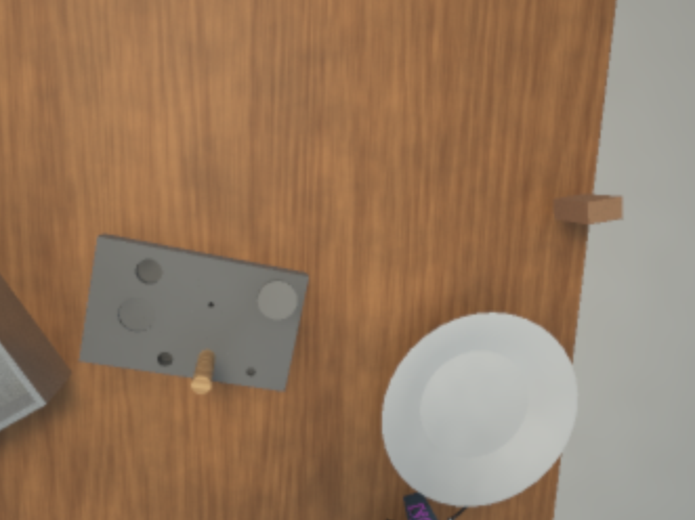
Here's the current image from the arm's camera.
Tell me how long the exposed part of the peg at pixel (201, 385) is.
2.6 in.
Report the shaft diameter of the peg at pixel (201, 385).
0.6 in.
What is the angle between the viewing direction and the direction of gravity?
13°.
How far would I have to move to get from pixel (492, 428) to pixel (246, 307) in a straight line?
10.7 in.
